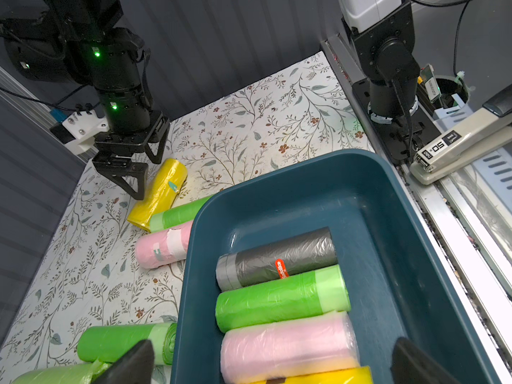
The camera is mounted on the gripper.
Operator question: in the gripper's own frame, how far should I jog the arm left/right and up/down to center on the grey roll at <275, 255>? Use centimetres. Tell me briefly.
You'd move 0.6 centimeters to the right and 8.2 centimeters down.
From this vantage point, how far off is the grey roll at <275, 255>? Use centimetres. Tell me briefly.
Roughly 28.5 centimeters.
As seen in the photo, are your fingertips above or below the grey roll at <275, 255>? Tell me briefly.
The fingertips appear below the grey roll at <275, 255> in the photo.
